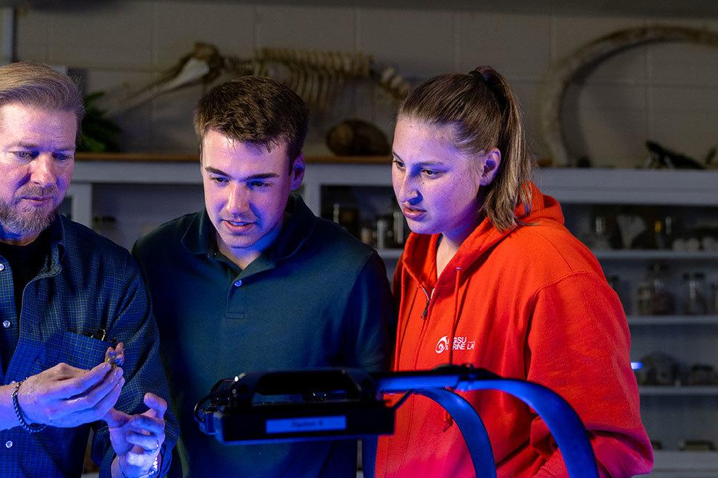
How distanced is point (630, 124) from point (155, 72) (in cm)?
211

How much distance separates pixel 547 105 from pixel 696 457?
1.59 meters

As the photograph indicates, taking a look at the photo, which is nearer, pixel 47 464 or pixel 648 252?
pixel 47 464

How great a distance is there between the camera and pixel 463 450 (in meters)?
1.88

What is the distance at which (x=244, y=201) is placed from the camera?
6.78 ft

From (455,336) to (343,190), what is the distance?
3.14 meters

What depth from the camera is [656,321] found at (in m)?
5.13

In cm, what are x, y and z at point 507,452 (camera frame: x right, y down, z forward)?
(22, 32, 187)

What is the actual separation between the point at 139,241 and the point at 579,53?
3469 millimetres

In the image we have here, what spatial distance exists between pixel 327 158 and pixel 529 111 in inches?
42.9

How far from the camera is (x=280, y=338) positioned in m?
2.14

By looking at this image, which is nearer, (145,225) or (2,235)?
(2,235)

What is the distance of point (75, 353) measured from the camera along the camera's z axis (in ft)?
6.55

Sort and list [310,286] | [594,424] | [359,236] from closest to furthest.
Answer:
1. [594,424]
2. [310,286]
3. [359,236]

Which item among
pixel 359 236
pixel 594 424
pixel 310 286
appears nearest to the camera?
pixel 594 424

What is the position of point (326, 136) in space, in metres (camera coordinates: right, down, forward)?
(-0.13, -0.42, 5.10)

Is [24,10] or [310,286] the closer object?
[310,286]

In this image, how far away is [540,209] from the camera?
6.68 feet

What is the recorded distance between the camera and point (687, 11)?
530 centimetres

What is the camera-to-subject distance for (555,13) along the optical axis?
5408mm

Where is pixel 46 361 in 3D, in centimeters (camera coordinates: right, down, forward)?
(-49, 19, 199)

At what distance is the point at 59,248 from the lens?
203 centimetres

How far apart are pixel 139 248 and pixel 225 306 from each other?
0.76 feet
